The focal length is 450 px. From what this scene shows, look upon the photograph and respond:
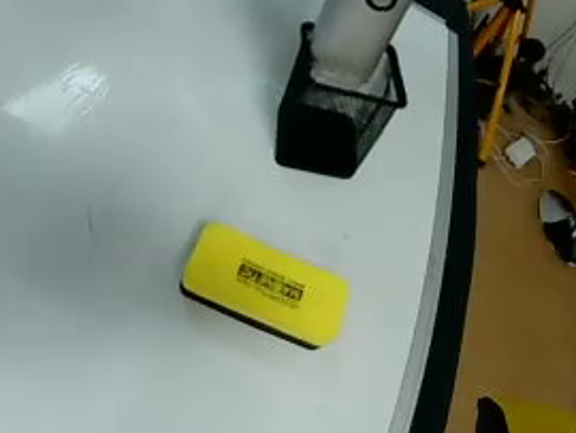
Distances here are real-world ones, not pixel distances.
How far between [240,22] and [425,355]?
377 mm

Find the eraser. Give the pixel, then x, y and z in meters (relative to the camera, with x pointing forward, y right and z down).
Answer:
(267, 286), at (0.293, -0.013, 0.046)

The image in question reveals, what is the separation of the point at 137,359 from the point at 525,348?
1547mm

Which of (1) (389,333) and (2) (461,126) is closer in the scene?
(1) (389,333)

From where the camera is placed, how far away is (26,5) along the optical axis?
1.227ft

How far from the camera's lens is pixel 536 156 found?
197.9cm

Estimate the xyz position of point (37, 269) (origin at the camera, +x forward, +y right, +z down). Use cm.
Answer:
(26.5, -16.6, 3.7)

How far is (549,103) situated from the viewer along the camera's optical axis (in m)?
2.219

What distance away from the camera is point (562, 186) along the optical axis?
1.960 metres

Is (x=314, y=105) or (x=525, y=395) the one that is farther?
(x=525, y=395)

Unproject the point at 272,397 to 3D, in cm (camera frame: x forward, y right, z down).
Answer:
(28.1, -0.8, 12.0)

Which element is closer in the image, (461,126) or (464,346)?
(461,126)

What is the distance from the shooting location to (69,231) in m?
0.286

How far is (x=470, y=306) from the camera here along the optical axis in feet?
4.641

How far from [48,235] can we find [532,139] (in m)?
2.298

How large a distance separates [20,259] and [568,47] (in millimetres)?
2799

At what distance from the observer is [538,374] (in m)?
1.381

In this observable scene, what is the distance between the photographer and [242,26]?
0.452 meters
